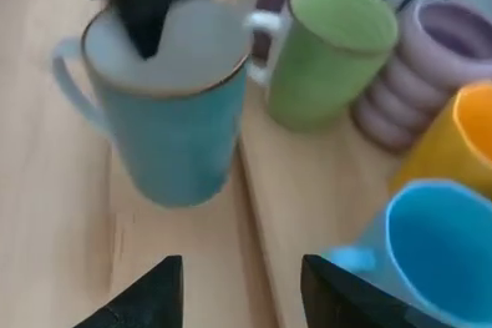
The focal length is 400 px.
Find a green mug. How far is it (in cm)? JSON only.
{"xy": [330, 55], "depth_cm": 28.4}
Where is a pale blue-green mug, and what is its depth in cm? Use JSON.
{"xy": [168, 111], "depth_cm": 22.3}
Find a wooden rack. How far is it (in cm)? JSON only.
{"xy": [293, 211], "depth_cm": 32.9}
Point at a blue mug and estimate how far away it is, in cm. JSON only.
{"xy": [455, 255], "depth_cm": 25.7}
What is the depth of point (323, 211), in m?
0.333
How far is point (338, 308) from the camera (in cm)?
8.4
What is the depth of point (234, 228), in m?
0.365
